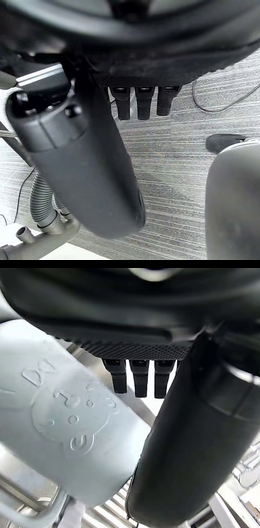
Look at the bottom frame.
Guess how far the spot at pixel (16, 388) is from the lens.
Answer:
12 cm
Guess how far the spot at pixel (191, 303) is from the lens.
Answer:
4 cm
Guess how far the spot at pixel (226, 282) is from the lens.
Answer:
3 cm
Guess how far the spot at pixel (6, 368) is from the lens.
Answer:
12 cm
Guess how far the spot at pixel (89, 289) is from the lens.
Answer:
4 cm
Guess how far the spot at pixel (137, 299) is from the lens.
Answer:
4 cm
